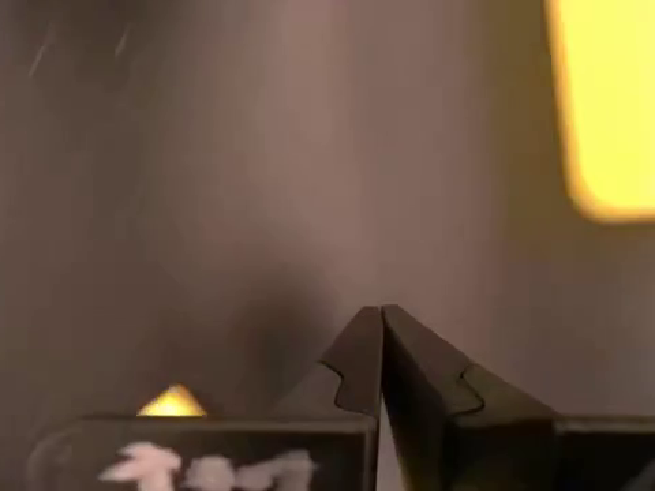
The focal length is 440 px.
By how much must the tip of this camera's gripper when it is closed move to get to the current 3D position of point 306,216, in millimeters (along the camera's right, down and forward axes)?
(-21, -31, 72)

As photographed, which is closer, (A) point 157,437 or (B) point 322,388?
(A) point 157,437

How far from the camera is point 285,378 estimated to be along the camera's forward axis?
0.173 metres

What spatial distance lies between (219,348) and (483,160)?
0.446 feet

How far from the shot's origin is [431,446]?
6.6cm

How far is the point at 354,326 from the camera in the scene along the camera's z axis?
91mm

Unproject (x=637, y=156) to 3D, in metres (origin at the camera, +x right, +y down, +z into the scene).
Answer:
(0.133, -0.038, 0.185)

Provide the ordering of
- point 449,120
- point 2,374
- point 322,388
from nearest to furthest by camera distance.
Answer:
point 322,388, point 2,374, point 449,120

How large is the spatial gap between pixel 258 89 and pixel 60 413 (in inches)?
5.73

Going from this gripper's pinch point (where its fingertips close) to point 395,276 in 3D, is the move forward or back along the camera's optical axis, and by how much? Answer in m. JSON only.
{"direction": "forward", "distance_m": 0.073}

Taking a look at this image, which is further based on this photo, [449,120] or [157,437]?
[449,120]

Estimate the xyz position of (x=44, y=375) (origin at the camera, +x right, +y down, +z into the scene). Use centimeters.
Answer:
(-10.4, 4.8, 16.2)

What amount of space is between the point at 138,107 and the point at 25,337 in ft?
0.318

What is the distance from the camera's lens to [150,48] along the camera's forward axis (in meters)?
0.180

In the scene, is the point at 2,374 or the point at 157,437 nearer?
the point at 157,437

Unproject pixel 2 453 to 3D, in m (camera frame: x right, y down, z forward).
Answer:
(-0.116, 0.074, 0.158)

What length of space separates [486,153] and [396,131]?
1.62 inches

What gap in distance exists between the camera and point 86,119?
17.4 centimetres

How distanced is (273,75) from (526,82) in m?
0.113

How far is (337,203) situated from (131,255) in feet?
0.272

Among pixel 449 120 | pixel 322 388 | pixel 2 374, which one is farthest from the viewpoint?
pixel 449 120

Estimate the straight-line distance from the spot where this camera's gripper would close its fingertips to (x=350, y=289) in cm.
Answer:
7.1

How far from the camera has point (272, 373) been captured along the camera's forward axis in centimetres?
17.2

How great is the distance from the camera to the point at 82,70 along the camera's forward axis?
0.176 m

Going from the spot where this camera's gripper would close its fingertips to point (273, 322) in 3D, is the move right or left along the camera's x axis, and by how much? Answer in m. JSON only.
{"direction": "left", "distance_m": 0.033}

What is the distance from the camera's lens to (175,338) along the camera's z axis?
0.169 m

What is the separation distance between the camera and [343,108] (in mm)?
187
